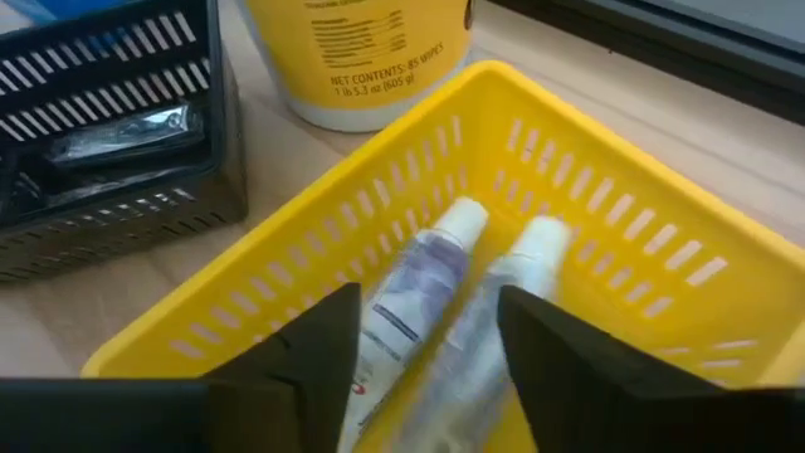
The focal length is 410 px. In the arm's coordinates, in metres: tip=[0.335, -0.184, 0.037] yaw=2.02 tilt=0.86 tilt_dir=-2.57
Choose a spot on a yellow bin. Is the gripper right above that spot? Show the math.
Yellow bin: pixel (683, 277)
Where the gripper would land: (444, 329)
Gap right in the picture ≈ 0.072 m
Gap up in the picture ≈ 0.009 m
Picture right, in the arm's axes = (cos(yaw), sin(yaw)) = (cos(2.02), sin(2.02)) = (-0.434, 0.901)
Picture up, in the arm's axes = (-sin(yaw), cos(yaw)) = (-0.901, -0.434)
Move = gap right × picture right + gap up × picture up = 0.072 × (-0.434, 0.901) + 0.009 × (-0.901, -0.434) = (-0.039, 0.061) m
Target = tip + move = (0.335, -0.184) + (-0.039, 0.061) = (0.296, -0.123) m
Length of the move = √((-0.039)² + 0.061²) = 0.072 m
Lined up (within 0.02 m)? 0.072 ≥ 0.02, so no
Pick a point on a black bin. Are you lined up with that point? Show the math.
Black bin: pixel (96, 68)
Where the gripper would land: (444, 329)
Gap right in the picture ≈ -0.163 m
Gap up in the picture ≈ 0.129 m
Picture right, in the arm's axes = (cos(yaw), sin(yaw)) = (cos(2.02), sin(2.02)) = (-0.434, 0.901)
Picture up, in the arm's axes = (-sin(yaw), cos(yaw)) = (-0.901, -0.434)
Move = gap right × picture right + gap up × picture up = -0.163 × (-0.434, 0.901) + 0.129 × (-0.901, -0.434) = (-0.045, -0.203) m
Target = tip + move = (0.335, -0.184) + (-0.045, -0.203) = (0.290, -0.387) m
Length of the move = √((-0.045)² + (-0.203)²) = 0.208 m
Lined up (within 0.02 m)? 0.208 ≥ 0.02, so no
